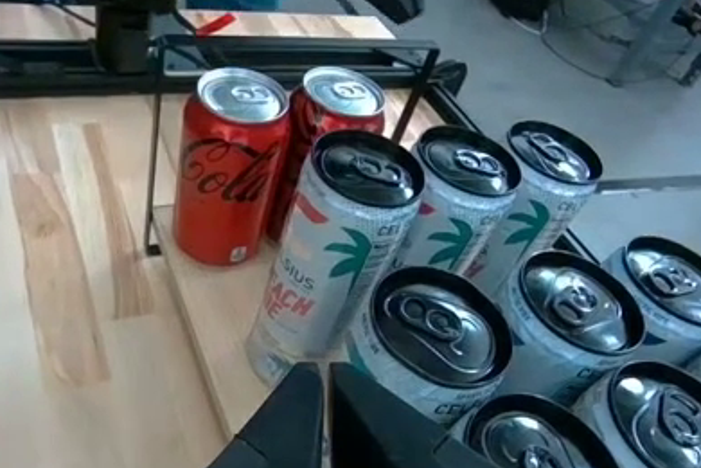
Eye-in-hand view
Question: Sweeping the red aluminium cola can near [236, 125] away from the slim energy drink can near [428, 335] means moving it which way in the image, right or left?
Answer: left

Question: Wedging a spacer between the slim energy drink can near [428, 335] and the red aluminium cola can near [236, 125], should it be placed just right or left of the slim energy drink can near [428, 335] in the image?
Answer: left

Question: In a coordinate system for this image where y increases upward, would the slim energy drink can near [428, 335] get a lower y value than the red aluminium cola can near [236, 125]?
Answer: yes

